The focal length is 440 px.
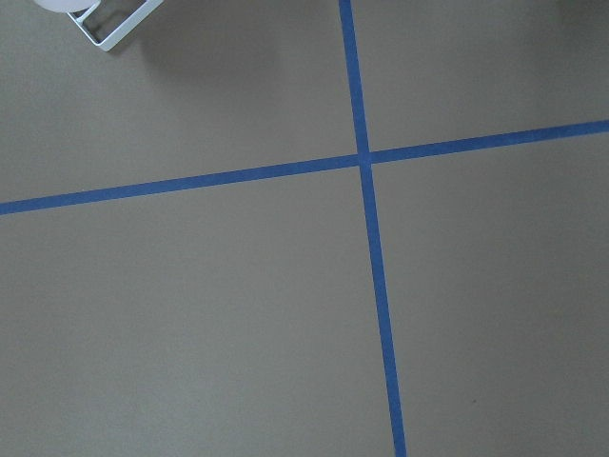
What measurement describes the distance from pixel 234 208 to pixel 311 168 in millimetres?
74

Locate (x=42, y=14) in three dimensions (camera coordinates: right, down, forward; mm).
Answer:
(-226, -186, 378)

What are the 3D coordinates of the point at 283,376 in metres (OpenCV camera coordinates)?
(-0.019, 0.128, 0.390)

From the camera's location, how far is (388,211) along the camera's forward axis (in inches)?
14.76

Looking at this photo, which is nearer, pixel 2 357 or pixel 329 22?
pixel 329 22

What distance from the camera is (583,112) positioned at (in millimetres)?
361

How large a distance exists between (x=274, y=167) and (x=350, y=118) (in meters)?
0.076

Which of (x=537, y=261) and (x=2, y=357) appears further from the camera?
(x=2, y=357)

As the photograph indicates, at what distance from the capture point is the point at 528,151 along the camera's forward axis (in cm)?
36.5

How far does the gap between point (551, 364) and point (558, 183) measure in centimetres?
15.4

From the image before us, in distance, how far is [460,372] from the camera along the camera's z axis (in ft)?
1.251

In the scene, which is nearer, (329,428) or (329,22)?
(329,22)

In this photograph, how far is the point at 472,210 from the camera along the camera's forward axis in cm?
37.1

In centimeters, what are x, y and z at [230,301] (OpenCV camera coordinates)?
(-6.5, 6.1, 38.7)

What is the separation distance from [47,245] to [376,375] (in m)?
0.312

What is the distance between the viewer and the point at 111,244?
0.389 meters

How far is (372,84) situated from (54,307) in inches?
13.39

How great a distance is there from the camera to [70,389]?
1.315 ft

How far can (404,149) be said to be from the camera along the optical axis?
0.370 metres

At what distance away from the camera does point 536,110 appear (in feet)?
1.190

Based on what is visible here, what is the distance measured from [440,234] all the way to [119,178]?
0.918ft
